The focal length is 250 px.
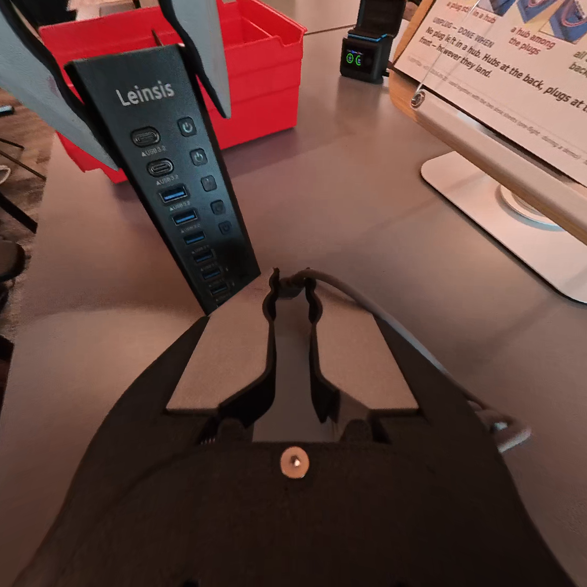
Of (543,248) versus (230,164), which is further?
(230,164)

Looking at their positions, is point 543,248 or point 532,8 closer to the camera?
point 532,8

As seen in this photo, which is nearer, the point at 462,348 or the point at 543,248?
the point at 462,348

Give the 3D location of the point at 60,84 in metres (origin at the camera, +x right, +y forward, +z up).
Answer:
(-0.090, 0.095, 0.081)

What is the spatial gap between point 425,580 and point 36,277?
0.357 metres

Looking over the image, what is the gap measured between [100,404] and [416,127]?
49.3 cm

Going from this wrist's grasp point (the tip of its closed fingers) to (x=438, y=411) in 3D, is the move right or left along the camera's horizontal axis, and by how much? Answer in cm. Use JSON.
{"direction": "right", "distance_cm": 3.8}

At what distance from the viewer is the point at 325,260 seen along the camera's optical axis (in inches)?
9.74

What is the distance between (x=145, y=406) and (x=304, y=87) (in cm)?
54.1

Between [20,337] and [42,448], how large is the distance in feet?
0.340

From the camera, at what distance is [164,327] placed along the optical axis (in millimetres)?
218

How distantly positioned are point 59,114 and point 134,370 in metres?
0.172

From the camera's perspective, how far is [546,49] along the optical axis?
0.163 meters

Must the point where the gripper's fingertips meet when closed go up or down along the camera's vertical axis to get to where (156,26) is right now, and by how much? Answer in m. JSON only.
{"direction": "up", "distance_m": 0.370}

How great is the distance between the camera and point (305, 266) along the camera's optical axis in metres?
0.244

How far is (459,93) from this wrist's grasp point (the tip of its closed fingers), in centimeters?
20.4

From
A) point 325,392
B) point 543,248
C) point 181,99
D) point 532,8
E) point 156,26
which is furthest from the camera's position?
point 156,26

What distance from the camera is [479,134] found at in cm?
18.1

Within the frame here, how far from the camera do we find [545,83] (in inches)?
6.44

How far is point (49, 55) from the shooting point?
0.092 meters

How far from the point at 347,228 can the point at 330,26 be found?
25.41 inches

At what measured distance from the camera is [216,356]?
7.8cm

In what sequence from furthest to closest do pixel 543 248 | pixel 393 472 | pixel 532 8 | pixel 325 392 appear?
pixel 543 248 → pixel 532 8 → pixel 325 392 → pixel 393 472

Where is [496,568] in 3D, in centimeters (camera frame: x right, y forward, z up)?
(3.1, 3.8, -4.2)

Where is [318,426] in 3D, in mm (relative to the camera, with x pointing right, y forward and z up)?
(17, 175, -95)

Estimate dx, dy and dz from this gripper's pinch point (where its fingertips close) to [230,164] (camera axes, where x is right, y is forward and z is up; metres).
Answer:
(-0.084, 0.178, 0.159)

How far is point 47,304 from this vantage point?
23.3cm
